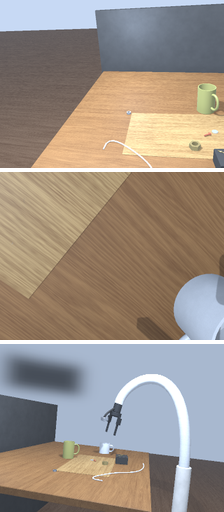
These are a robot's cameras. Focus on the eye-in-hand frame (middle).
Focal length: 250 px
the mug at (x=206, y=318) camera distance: 23cm.
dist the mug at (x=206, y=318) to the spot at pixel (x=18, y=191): 21cm.
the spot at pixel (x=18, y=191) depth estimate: 24cm.
